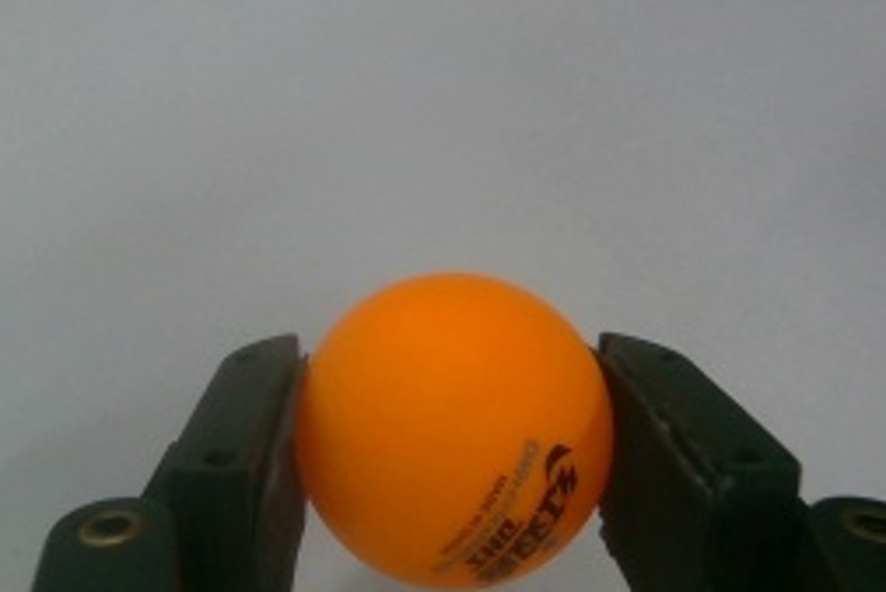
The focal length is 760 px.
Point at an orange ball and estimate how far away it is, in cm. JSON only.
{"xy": [453, 408], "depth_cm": 6.9}
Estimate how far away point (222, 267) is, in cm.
19.0
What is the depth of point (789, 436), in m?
0.185
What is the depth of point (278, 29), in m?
0.249
